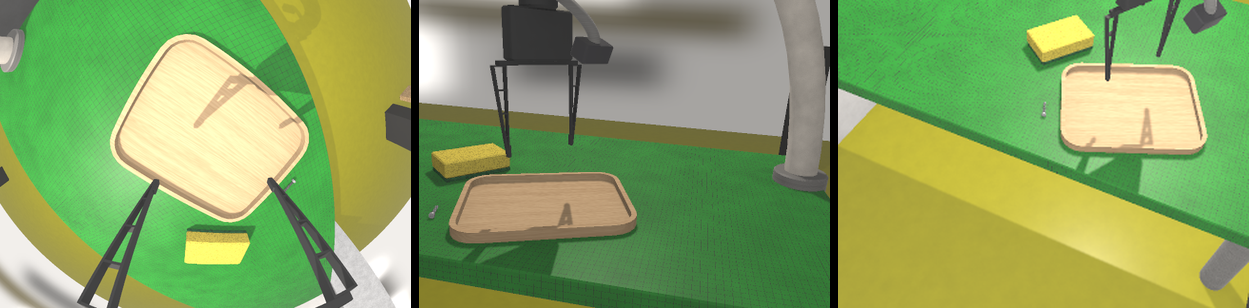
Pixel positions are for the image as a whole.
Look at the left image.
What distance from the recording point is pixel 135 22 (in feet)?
0.496

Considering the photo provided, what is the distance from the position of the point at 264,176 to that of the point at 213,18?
0.224 meters

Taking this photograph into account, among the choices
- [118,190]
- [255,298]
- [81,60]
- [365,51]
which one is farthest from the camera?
[365,51]

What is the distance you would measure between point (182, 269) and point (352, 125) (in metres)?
1.779

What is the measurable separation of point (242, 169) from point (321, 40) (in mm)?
1436

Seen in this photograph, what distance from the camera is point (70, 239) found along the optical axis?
5.276ft

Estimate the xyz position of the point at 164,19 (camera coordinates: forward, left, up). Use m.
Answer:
(0.153, 0.050, 0.164)

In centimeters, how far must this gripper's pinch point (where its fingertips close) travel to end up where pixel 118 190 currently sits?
17.5

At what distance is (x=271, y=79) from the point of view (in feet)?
0.611

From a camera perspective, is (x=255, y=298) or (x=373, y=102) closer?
(x=255, y=298)

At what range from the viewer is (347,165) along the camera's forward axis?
131.6 cm

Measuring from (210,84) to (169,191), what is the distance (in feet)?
0.489

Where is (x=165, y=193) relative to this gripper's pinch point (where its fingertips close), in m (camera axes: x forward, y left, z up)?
(0.095, 0.068, -0.036)

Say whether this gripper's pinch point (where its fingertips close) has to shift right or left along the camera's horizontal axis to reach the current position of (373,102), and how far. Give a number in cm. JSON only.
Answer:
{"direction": "right", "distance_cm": 176.6}

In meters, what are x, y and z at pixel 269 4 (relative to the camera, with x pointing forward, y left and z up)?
(0.801, -0.460, 1.076)

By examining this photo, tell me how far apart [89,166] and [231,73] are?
0.247m

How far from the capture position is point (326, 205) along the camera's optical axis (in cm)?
27.3

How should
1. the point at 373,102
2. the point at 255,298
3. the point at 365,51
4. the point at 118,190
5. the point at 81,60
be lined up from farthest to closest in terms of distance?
the point at 373,102, the point at 365,51, the point at 255,298, the point at 118,190, the point at 81,60

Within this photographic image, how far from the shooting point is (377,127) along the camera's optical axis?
1167 millimetres

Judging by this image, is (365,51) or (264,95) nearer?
(264,95)

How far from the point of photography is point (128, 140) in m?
0.206

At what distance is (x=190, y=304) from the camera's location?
0.435 m

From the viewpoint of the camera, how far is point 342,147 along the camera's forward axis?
1234 mm

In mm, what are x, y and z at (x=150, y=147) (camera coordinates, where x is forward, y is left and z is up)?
(210, 72, 9)

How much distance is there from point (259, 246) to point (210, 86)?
316 mm

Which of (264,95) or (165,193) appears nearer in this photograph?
(264,95)

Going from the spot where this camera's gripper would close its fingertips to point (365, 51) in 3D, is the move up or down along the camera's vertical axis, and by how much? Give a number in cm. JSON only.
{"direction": "up", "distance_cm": 103.3}
